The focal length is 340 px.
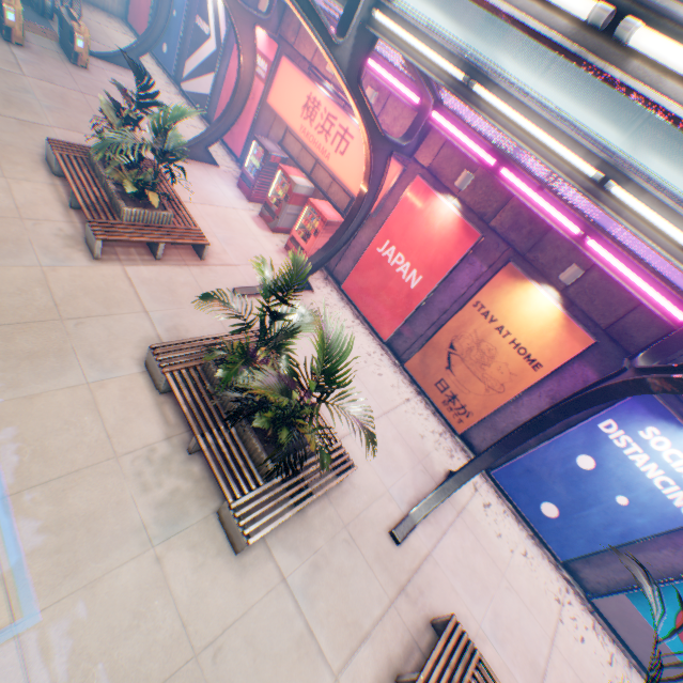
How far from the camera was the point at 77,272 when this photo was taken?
24.1ft

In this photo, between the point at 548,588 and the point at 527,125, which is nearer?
the point at 527,125

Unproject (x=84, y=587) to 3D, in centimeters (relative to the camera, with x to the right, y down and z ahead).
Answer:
(-329, 315, 440)

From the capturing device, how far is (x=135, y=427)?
19.5 ft

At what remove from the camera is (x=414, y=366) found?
35.2ft

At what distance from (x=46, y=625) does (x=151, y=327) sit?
5.00 meters

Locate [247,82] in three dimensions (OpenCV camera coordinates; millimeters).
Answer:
(-3329, -9171, 12103)

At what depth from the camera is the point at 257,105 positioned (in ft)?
44.1

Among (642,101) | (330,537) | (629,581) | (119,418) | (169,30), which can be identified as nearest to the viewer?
(642,101)

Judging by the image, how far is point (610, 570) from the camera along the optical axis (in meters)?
8.24

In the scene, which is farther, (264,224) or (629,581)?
(264,224)

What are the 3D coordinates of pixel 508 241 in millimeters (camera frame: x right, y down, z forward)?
(4139, -2498, 8471)

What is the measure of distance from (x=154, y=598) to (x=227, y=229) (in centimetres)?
990

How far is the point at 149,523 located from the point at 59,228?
697cm

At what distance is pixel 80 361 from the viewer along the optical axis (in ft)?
20.3

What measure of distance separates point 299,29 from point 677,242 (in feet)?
43.8

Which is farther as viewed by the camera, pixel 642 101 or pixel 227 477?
pixel 227 477

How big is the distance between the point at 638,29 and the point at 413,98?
803cm

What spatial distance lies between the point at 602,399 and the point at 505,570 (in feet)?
15.8

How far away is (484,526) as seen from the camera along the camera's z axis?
862 cm

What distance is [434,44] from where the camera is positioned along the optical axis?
5101 millimetres

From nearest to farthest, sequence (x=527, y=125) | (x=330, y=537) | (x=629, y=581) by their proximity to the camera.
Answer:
(x=527, y=125), (x=330, y=537), (x=629, y=581)

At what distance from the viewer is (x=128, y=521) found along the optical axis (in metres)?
5.06
